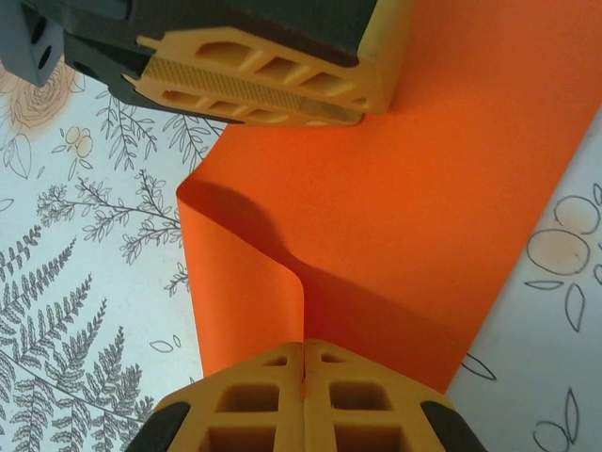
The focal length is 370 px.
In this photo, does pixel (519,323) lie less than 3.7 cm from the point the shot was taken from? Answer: no
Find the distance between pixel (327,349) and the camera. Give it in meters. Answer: ~0.085 m
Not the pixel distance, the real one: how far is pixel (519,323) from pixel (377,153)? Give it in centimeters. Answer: ~5.6 cm
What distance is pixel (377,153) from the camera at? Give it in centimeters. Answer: ~10.6 cm
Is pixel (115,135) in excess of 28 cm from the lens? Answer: no
